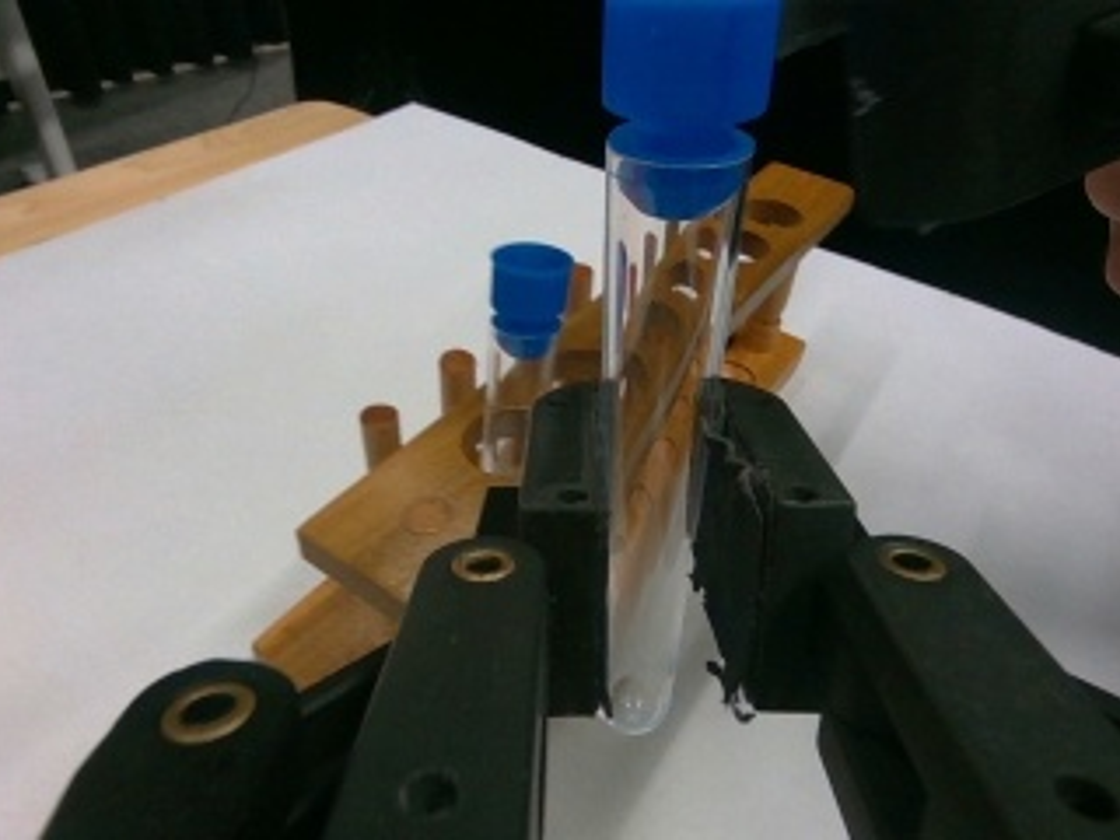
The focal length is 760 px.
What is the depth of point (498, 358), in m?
0.158
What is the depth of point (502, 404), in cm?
16.3
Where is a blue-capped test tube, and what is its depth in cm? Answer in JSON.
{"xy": [687, 47], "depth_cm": 5.6}
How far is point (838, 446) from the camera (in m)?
0.309
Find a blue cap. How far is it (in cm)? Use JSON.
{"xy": [533, 264], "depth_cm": 14.8}
